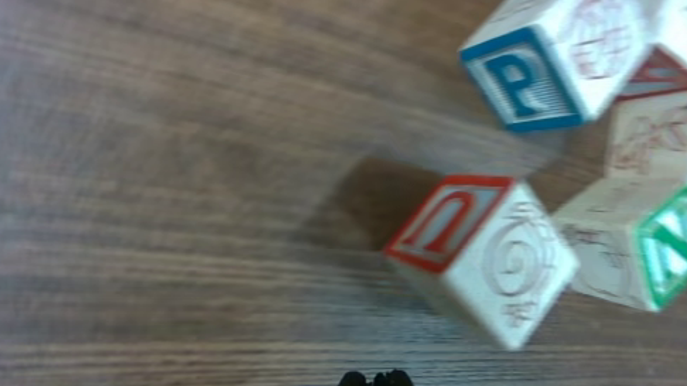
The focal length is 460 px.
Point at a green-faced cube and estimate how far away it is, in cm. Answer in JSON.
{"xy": [629, 226], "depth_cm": 12.4}
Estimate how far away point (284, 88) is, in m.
0.106
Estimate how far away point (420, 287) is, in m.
0.121
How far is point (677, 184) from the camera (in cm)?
13.2
